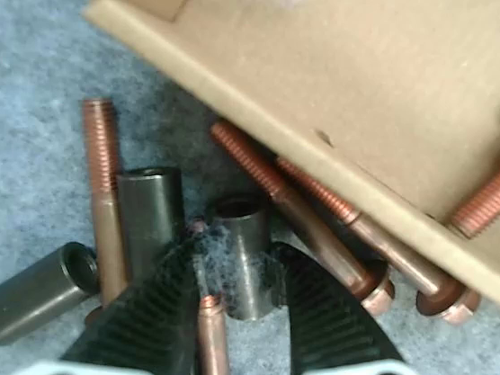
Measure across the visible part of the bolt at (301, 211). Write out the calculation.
Physical span ≈ 7.3 cm
Edges: (214, 124), (391, 301)
Span in the image = √((391 − 214)² + (301 − 124)²) = 250 px
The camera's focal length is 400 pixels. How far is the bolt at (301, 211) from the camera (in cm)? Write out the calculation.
Depth = focal length × physical span ÷ span in the image = 400 × 7.3 ÷ 250 = 11.7 cm
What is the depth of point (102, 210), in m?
0.114
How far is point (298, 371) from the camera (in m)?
0.079
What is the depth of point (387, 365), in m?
0.077
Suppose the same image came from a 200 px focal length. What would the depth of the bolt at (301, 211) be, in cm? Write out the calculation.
Depth = focal length × physical span ÷ span in the image = 200 × 7.3 ÷ 250 = 5.8 cm
